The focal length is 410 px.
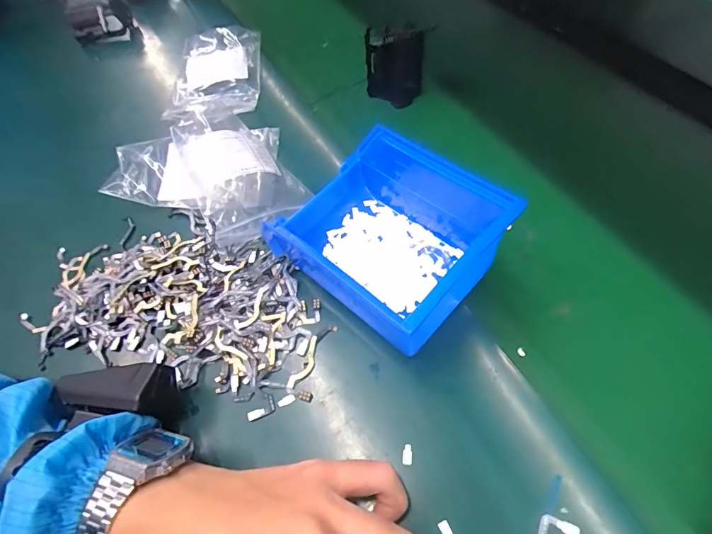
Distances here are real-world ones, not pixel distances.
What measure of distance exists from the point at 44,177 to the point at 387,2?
82.1 cm

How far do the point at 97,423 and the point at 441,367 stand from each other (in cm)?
19.9

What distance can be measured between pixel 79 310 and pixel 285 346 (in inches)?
6.71

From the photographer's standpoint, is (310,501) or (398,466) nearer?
(310,501)

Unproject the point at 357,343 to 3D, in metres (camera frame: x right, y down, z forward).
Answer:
(0.001, 0.053, 0.285)

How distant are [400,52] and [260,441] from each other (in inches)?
14.75

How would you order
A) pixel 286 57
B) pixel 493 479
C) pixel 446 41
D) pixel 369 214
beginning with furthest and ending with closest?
pixel 286 57 → pixel 446 41 → pixel 369 214 → pixel 493 479

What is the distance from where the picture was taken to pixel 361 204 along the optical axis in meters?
0.335

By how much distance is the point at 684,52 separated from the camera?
0.619 meters

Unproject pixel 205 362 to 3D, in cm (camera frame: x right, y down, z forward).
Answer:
(-10.5, 6.7, 29.0)

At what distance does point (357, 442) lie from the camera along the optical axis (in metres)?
0.251

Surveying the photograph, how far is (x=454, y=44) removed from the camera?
0.416 meters

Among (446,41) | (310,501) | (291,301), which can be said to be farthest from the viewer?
(446,41)

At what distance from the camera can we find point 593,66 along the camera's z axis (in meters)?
0.465

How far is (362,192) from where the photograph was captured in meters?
0.332

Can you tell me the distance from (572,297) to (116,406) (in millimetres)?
306

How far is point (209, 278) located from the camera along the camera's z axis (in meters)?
0.322

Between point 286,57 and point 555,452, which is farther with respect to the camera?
point 286,57

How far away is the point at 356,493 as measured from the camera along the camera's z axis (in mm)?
205

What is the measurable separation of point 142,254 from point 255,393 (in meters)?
0.159

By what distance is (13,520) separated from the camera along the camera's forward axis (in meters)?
0.182

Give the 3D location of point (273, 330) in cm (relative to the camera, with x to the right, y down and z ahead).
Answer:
(-5.8, 4.5, 29.3)

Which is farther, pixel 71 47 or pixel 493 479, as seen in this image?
pixel 71 47
